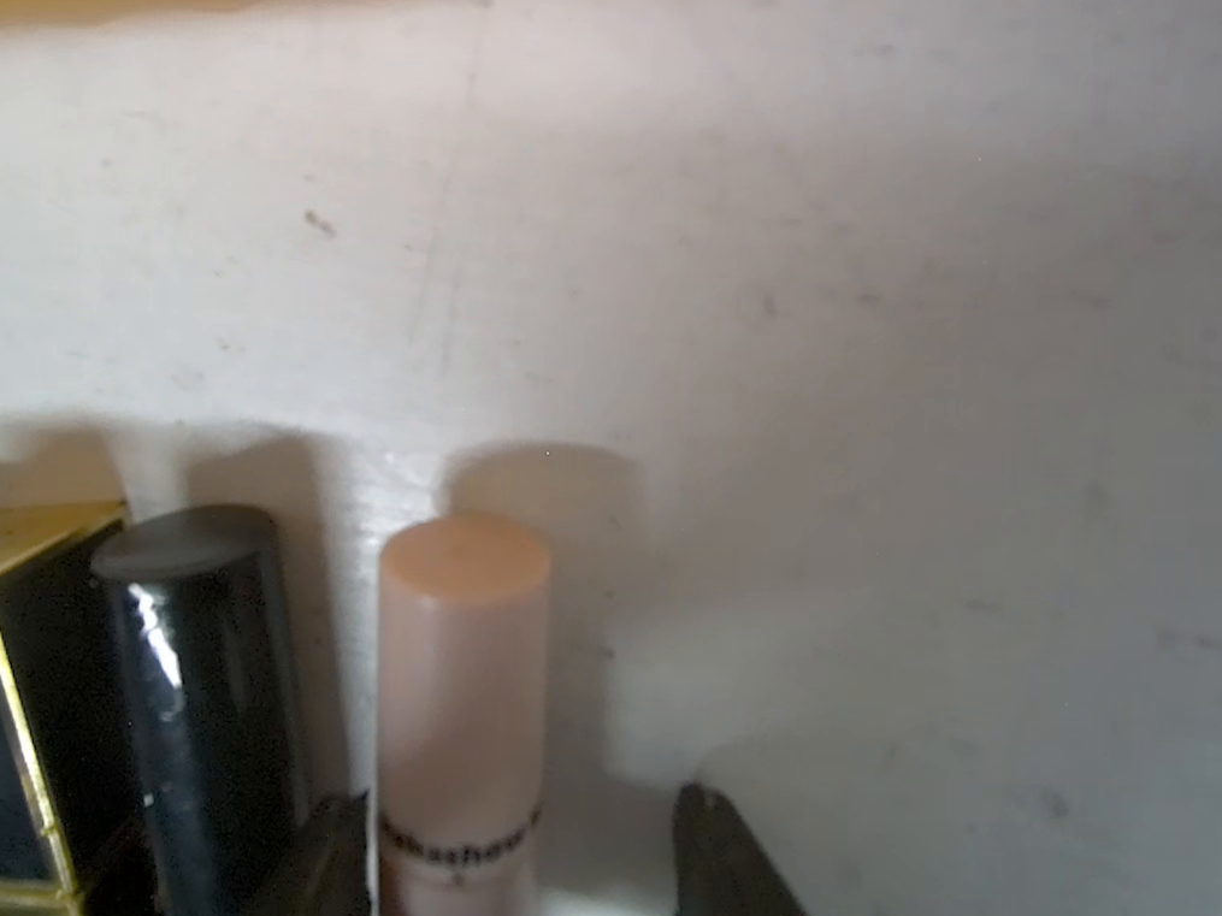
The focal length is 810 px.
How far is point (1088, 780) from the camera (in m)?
0.09
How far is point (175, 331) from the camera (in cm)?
9.6
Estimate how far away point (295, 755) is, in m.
0.10
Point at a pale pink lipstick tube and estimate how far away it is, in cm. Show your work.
Pixel: (465, 567)
Endpoints: (378, 726), (543, 727)
Size in pixels = √((543 - 378)² + (727 - 726)²) = 165 px
Physical size ≈ 1.7 cm
Depth = focal length · physical size / size in pixels = 810 · 1.7 / 165 = 8.3 cm
